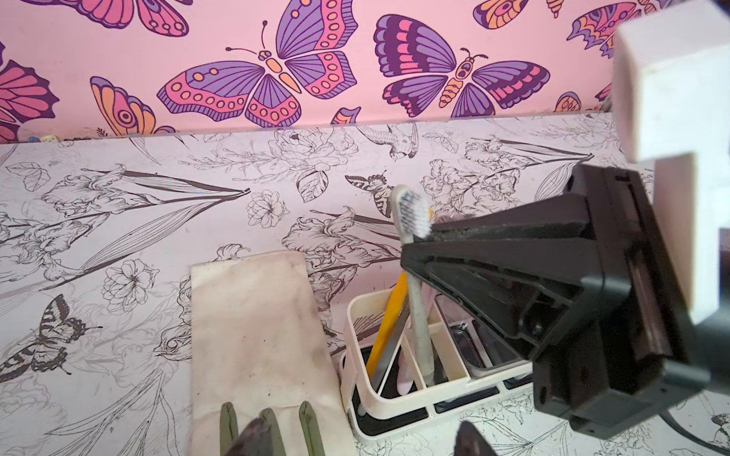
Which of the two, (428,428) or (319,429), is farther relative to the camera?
(428,428)

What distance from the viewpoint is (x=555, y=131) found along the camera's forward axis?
688mm

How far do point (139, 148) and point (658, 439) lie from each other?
2.347ft

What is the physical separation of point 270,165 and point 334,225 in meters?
0.14

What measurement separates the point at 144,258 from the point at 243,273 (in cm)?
11.7

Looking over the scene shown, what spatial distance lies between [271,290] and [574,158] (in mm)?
575

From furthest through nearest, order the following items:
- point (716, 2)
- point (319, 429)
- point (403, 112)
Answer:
point (403, 112), point (319, 429), point (716, 2)

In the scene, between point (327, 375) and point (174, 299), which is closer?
point (327, 375)

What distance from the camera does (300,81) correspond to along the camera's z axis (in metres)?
0.57

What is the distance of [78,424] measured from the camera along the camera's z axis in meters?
0.29

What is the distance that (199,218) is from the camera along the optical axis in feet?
1.46

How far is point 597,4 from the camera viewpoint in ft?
2.05

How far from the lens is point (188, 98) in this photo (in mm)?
546

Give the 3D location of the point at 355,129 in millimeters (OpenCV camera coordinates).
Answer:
(-18, -159, 611)

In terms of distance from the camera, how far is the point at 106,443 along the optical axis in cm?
28.3

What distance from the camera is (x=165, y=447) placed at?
11.29 inches

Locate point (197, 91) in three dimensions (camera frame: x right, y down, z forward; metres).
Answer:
(-0.258, -0.195, 0.543)

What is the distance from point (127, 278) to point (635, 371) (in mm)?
441

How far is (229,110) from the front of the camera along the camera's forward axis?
0.58m

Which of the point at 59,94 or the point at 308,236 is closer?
the point at 308,236

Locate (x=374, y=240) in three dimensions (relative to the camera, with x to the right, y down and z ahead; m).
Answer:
(0.011, 0.016, 0.458)

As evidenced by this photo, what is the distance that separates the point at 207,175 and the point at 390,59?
0.34 metres

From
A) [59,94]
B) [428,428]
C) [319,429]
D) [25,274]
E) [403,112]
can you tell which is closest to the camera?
[319,429]
